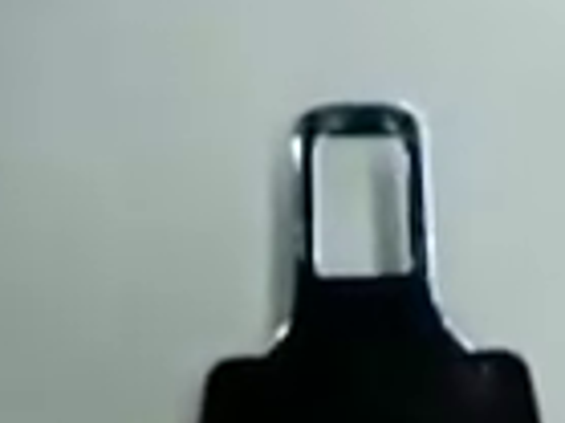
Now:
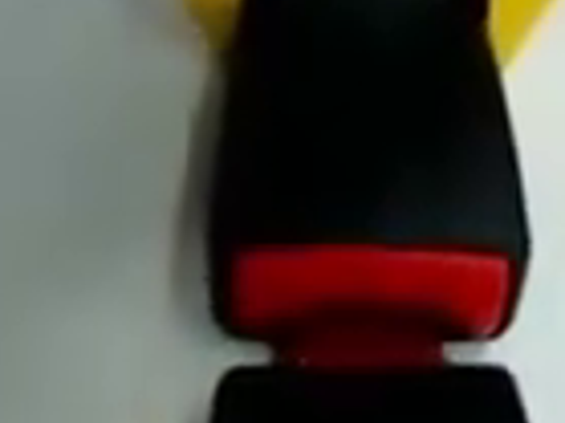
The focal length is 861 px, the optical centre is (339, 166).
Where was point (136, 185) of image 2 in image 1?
out of view
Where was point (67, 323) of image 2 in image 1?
out of view
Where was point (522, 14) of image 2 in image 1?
out of view
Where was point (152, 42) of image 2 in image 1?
out of view
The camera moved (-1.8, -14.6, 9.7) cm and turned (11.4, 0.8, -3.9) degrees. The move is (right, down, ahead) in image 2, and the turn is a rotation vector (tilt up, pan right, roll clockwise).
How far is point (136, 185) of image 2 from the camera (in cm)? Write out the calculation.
Match in image 1: out of view, so can't triangulate
Estimated depth ≈ 16.6 cm
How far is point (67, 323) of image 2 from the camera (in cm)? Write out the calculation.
Match in image 1: out of view, so can't triangulate
Estimated depth ≈ 14.9 cm
